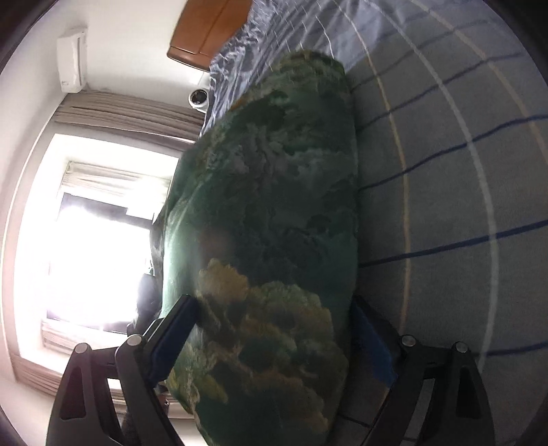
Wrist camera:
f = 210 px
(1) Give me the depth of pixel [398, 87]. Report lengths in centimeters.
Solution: 9.1 cm.
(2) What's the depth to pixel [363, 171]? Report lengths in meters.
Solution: 0.115 m.
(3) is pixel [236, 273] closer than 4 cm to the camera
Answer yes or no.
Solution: No.
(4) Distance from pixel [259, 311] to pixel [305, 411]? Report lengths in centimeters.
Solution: 6.1 cm.
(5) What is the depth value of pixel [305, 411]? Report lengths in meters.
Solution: 0.078 m.
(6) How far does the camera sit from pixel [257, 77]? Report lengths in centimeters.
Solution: 40.0 cm.
